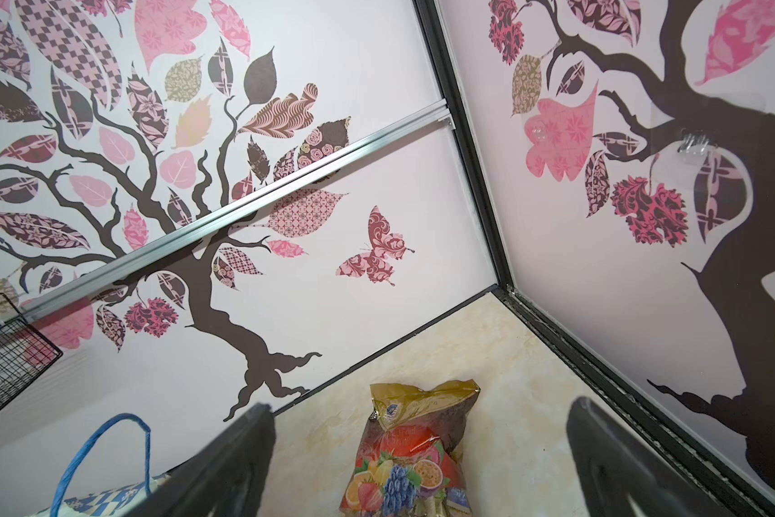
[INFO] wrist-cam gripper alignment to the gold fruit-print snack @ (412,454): Left by 14 millimeters and down by 347 millimeters.
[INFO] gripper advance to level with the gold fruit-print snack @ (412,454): 196 millimeters.
